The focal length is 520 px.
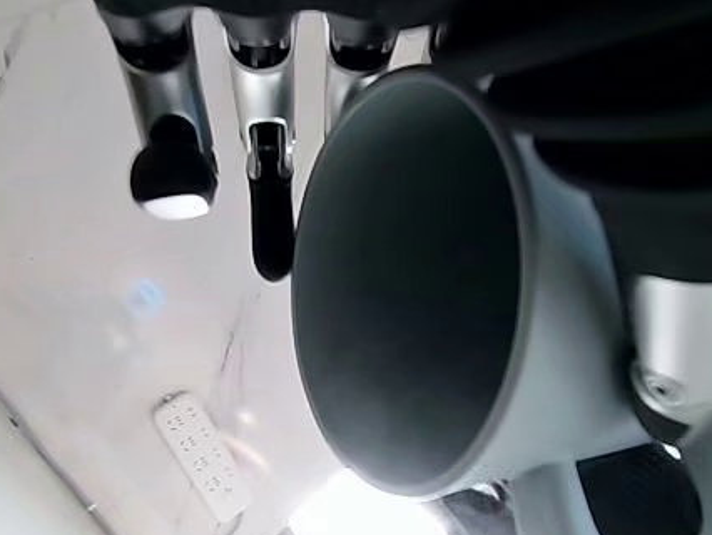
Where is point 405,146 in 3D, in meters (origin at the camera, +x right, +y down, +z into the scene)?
(0.011, -0.026, 0.120)

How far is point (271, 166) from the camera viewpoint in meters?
0.140

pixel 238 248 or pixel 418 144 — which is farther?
pixel 238 248

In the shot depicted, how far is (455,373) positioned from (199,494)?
69.3 centimetres

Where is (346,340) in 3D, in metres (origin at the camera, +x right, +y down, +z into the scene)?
(-0.002, 0.019, 0.132)

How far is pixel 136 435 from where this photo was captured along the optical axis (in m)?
0.677

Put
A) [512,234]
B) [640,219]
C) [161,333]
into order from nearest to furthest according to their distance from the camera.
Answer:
[640,219] < [512,234] < [161,333]

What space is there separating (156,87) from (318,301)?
2.35 inches

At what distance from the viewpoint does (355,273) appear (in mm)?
134

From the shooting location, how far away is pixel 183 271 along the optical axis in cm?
74.7

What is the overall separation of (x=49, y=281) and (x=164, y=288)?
0.141m

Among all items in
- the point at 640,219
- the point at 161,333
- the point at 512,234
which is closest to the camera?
the point at 640,219

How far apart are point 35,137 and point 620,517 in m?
0.767

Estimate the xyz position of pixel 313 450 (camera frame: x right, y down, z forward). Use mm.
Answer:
(-67, 290, 796)

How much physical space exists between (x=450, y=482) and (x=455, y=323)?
0.047 m

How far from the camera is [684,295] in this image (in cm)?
7.1

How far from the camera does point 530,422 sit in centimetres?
8.2

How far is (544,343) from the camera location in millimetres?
78

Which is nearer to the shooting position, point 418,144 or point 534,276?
point 534,276

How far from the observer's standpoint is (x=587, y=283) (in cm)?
8.0

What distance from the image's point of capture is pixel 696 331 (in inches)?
2.88

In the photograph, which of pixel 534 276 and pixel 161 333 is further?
pixel 161 333
